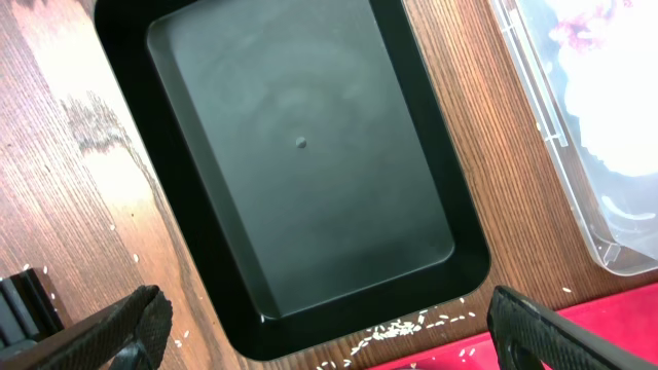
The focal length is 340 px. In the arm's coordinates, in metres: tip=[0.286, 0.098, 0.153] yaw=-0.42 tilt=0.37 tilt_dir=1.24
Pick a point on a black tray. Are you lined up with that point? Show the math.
Black tray: pixel (284, 113)
Going straight down, the gripper lands at: (334, 211)
Error right in the image ≈ -0.039 m
Error up in the image ≈ 0.075 m
Image right, in the arm's axes = (cos(yaw), sin(yaw)) = (cos(-0.42), sin(-0.42)) = (0.913, -0.408)
Image up, in the arm's axes = (-sin(yaw), cos(yaw)) = (0.408, 0.913)
Move = error right × image right + error up × image up = -0.039 × (0.913, -0.408) + 0.075 × (0.408, 0.913) = (-0.005, 0.084) m
Target = tip + move = (0.286, 0.098) + (-0.005, 0.084) = (0.281, 0.182) m
Distance to move = √((-0.005)² + 0.084²) = 0.084 m
Lined up (within 0.02 m)? 0.084 ≥ 0.02, so no
